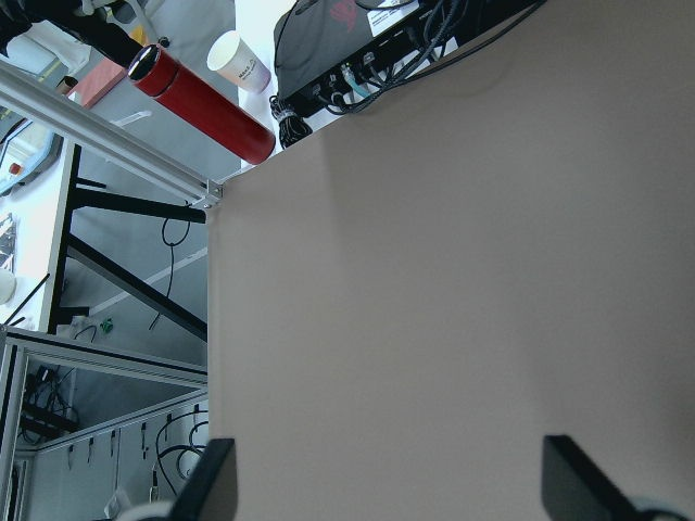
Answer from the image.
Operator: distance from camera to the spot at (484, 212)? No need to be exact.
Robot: 48 cm
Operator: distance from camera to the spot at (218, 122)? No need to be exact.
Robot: 71 cm
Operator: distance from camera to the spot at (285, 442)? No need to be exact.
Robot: 53 cm
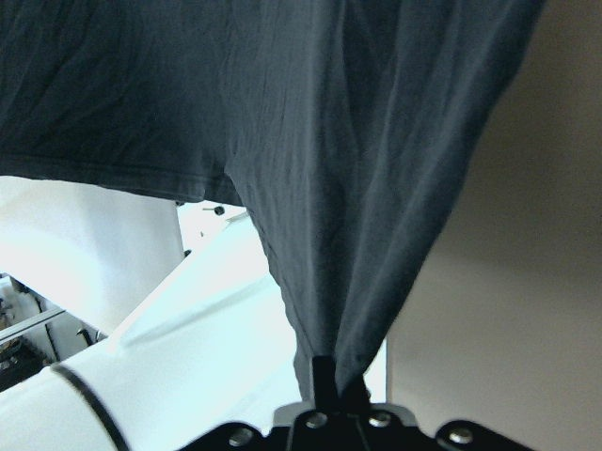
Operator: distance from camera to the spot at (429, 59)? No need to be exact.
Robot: 19 cm
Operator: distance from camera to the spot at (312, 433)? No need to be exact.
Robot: 11 cm
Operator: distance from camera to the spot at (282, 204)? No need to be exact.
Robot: 23 cm
